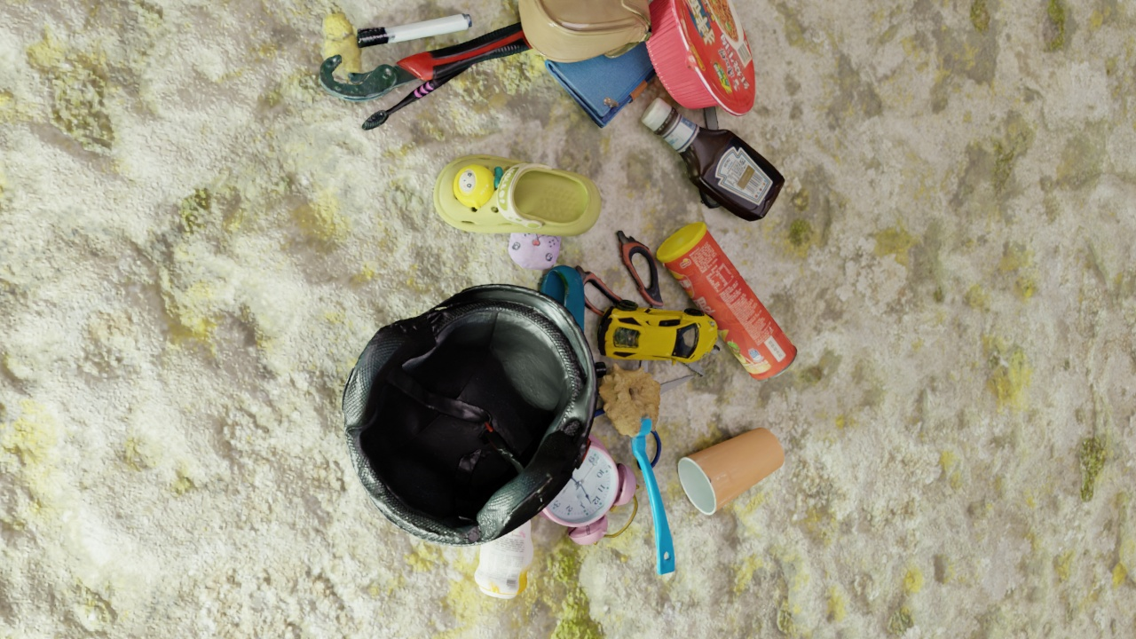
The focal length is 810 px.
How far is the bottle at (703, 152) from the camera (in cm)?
100.9
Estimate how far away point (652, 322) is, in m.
1.016
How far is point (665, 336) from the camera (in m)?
0.973
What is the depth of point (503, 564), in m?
0.927
